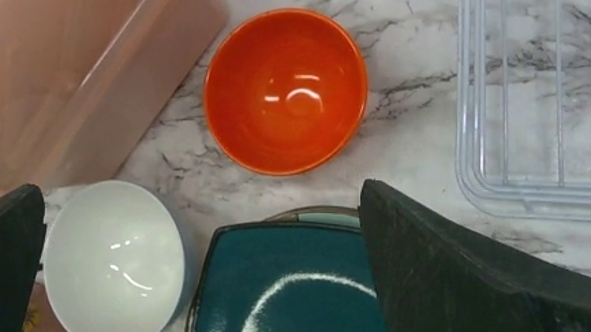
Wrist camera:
<question>Would a gripper starting at the left edge of the image have less or more risk of hitting the white bowl at pixel [113, 264] than one at the right edge?</question>
<answer>more</answer>
<question>If this photo were printed as a transparency, would the white bowl at pixel [113, 264] appear on the left or right when viewed face-down?</question>
<answer>right</answer>
